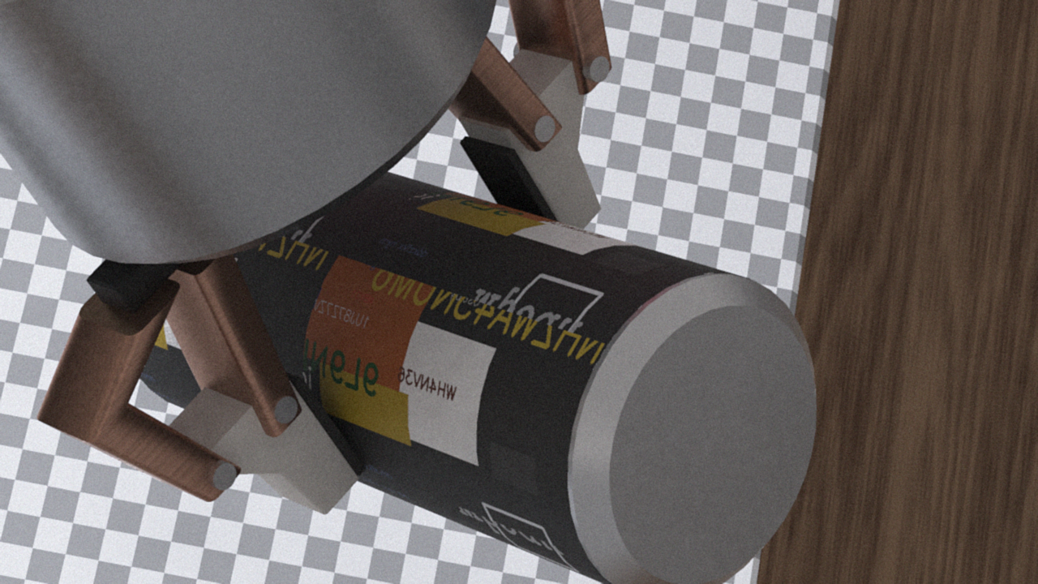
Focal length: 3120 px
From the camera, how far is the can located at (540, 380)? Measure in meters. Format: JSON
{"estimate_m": 0.479}
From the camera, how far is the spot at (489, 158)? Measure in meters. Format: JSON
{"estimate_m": 0.533}
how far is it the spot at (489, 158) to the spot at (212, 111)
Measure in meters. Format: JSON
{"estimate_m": 0.090}
